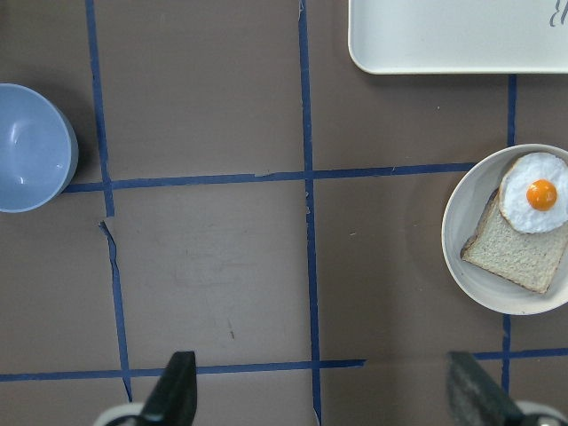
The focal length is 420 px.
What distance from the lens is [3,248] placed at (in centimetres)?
50.4

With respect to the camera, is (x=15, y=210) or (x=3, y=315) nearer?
(x=15, y=210)

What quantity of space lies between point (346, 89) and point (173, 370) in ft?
1.316

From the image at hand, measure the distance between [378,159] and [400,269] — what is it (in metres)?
0.141

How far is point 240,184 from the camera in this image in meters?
0.492

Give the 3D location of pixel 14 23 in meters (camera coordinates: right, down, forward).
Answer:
(-0.304, -0.207, 0.452)

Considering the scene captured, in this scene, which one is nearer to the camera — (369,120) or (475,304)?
(369,120)

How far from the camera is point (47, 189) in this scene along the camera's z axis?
47.9 cm

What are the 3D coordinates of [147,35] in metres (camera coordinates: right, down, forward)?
(-0.158, -0.194, 0.455)

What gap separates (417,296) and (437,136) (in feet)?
0.659

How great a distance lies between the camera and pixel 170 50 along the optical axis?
1.505ft

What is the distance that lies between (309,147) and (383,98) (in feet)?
0.331

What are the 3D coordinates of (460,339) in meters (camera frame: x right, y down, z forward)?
(0.220, 0.166, 0.541)

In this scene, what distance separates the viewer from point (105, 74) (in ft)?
1.522

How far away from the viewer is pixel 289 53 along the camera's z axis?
46.1cm

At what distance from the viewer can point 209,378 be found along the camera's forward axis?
542 millimetres

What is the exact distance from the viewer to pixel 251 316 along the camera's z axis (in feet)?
1.729

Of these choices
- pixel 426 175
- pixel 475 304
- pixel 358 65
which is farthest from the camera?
pixel 475 304

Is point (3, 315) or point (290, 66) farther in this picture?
point (3, 315)

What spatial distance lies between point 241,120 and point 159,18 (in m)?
0.140

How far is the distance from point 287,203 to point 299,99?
121 millimetres

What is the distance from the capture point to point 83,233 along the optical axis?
0.501 metres

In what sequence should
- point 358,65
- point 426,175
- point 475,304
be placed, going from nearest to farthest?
point 358,65 → point 426,175 → point 475,304
